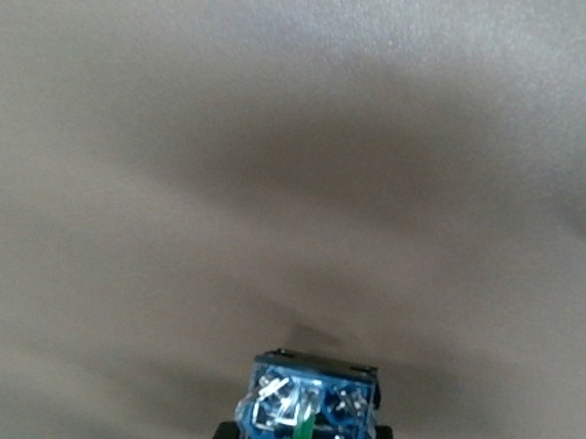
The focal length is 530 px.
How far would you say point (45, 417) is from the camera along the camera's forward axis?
19.8cm

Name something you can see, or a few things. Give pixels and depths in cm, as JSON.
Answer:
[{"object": "button", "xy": [306, 431], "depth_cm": 13.5}]

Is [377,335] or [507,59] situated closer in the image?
[507,59]

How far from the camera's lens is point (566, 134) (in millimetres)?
140

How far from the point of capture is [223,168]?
6.35 inches

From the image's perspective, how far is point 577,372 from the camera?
156mm

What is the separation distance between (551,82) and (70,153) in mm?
140

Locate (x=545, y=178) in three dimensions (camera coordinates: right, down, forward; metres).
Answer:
(0.071, -0.012, 0.144)

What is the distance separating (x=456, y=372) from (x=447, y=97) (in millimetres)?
86

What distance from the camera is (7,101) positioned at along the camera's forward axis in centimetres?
16.9

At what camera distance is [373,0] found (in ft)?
0.466

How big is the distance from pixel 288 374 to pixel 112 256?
0.073 metres

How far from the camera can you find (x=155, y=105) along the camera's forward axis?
0.526 feet

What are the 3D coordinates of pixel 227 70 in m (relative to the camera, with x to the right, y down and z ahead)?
(-0.018, -0.041, 0.154)

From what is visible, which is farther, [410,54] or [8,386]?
[8,386]

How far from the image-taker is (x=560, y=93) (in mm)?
138

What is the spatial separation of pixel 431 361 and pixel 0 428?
6.41 inches

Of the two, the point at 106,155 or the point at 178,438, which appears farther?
the point at 178,438
